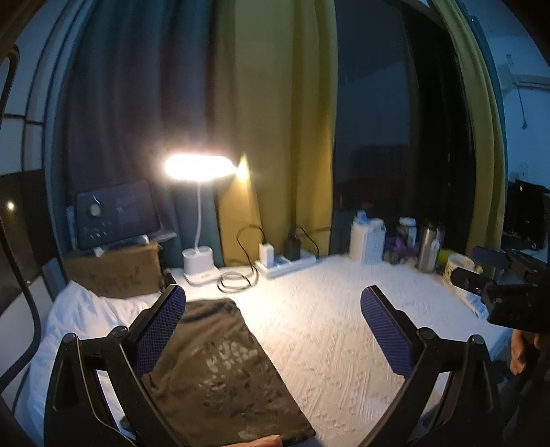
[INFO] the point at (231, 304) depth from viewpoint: 0.42 meters
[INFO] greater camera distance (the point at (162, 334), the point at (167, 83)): The point at (167, 83)
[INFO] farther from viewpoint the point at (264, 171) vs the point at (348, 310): The point at (264, 171)
